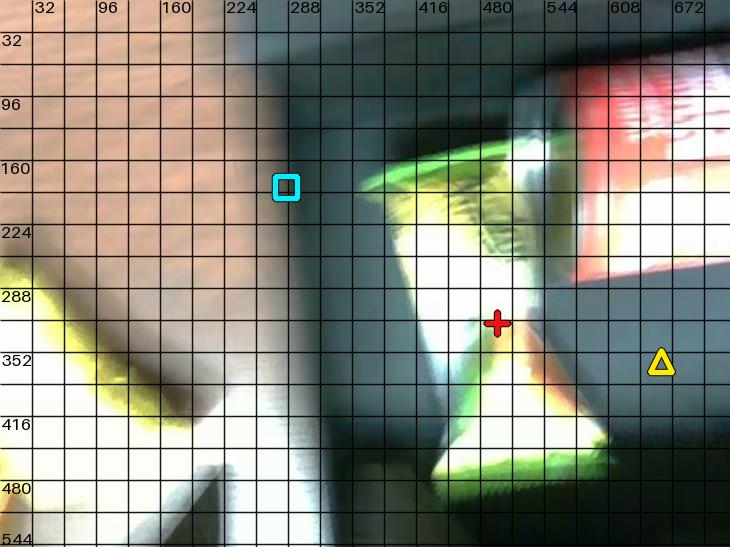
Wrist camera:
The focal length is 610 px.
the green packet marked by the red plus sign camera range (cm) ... 21
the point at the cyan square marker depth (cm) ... 24
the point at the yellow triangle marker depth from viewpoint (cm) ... 25
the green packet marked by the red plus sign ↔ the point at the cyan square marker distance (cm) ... 10
